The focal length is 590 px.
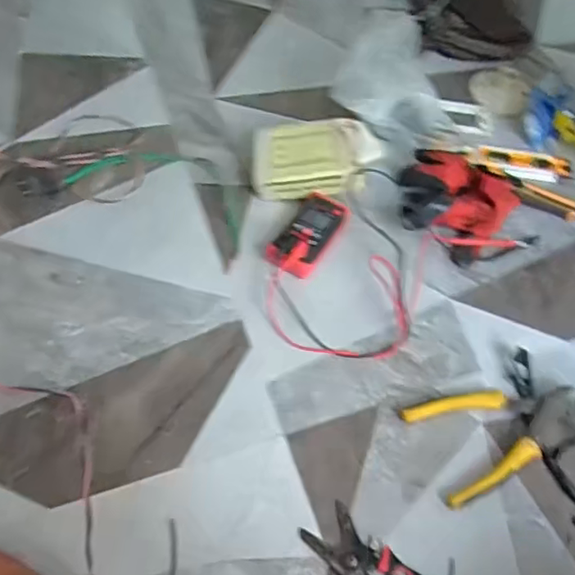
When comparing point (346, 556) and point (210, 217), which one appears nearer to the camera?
point (346, 556)

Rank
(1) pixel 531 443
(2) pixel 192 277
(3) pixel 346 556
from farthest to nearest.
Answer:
(2) pixel 192 277 > (1) pixel 531 443 > (3) pixel 346 556

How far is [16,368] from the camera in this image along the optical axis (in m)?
0.629

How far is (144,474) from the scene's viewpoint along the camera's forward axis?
579 millimetres

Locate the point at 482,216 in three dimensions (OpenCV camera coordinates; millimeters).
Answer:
(253, -92, 759)

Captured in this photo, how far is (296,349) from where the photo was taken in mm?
668

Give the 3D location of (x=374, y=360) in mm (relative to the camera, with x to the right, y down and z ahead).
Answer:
(101, 84, 676)

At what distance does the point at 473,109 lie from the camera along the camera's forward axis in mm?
890

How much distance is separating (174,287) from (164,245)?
0.067 m

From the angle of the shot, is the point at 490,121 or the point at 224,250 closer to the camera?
the point at 224,250

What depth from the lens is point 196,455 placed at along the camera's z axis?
23.49 inches

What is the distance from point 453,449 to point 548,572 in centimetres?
13.8

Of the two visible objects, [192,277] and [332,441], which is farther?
[192,277]

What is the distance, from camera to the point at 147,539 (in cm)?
54.4

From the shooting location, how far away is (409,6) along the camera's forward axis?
1018 millimetres

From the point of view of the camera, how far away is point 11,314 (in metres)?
0.662

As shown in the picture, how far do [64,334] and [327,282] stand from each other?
1.012 ft

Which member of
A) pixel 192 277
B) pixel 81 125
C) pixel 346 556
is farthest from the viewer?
pixel 81 125

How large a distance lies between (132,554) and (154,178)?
1.529 ft

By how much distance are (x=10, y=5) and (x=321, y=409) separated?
88.6 centimetres

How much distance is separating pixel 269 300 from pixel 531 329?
313 millimetres

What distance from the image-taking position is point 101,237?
2.418 feet

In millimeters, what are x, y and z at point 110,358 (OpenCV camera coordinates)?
(-194, 78, 645)
